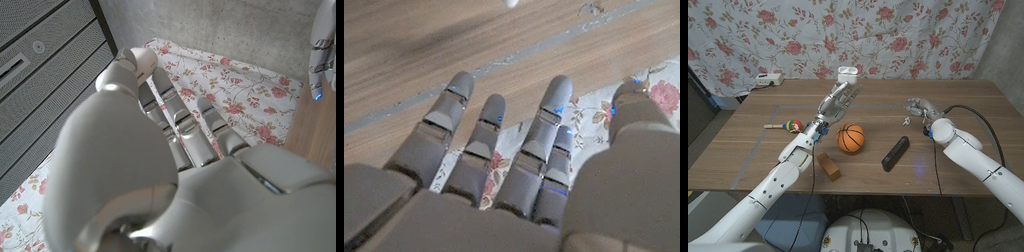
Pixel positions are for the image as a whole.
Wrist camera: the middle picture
What distance is there between the surface at (579, 145) and the surface at (577, 56)? Say it as you would aloud.
Nine inches

Is the separation between the surface at (577, 56) and the camera under 30 inches?
Yes

Estimate the extra distance from the camera to the surface at (579, 145) compared with the surface at (410, 147). Say it as you would aloud.
Seventeen inches

